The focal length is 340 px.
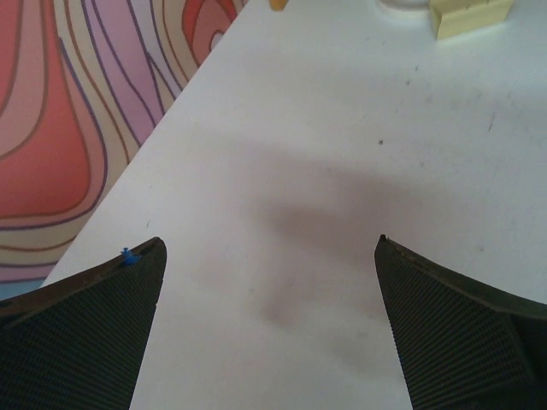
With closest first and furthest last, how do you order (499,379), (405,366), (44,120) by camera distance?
(499,379)
(405,366)
(44,120)

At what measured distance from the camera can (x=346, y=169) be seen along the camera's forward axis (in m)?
0.242

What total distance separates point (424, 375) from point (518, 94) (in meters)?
0.218

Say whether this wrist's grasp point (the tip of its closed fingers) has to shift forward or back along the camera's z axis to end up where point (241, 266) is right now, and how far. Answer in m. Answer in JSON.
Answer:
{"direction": "forward", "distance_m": 0.082}

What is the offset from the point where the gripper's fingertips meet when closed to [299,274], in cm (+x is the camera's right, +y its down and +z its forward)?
(1.8, 2.7, 6.8)

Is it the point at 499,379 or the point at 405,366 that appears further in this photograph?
the point at 405,366

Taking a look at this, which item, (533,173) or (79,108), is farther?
(79,108)

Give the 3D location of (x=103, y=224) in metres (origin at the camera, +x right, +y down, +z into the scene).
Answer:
(-0.146, 0.017, 0.287)

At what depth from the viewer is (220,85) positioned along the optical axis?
1.061 feet

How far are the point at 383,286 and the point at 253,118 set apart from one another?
198 millimetres

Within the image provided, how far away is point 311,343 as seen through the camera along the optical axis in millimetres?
196

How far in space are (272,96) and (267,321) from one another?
0.626 feet

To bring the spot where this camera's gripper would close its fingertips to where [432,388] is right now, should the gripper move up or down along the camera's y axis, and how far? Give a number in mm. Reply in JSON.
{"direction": "down", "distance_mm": 36}

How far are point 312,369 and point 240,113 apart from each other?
21.3 centimetres

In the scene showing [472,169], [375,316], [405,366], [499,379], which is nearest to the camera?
[499,379]

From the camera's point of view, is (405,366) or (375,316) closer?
(405,366)

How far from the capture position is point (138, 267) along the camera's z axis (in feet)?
0.391

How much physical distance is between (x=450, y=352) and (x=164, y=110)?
395 mm

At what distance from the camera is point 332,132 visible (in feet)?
0.853

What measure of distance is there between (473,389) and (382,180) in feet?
0.541

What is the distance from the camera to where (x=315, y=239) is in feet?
0.737

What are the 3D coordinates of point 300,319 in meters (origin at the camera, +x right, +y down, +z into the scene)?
(0.016, 0.070, 0.204)

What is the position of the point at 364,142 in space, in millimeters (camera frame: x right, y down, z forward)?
(67, -46, 248)

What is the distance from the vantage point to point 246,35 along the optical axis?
13.70 inches

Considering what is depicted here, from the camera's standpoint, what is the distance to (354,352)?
18.7 cm

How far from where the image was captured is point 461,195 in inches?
8.23

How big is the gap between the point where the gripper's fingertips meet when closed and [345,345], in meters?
0.086
